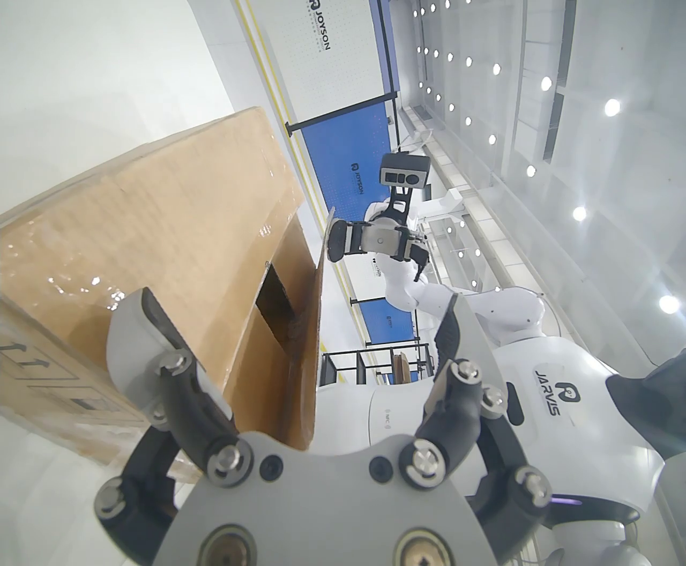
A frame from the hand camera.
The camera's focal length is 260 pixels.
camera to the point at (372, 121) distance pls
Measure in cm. 258.5 centimetres.
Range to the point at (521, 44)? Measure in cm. 392.8 centimetres.
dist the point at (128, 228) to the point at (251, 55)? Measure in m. 2.830 metres.
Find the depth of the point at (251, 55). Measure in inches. 81.9 inches.
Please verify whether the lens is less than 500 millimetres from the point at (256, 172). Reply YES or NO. YES.
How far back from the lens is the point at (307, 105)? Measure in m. 2.500 metres.
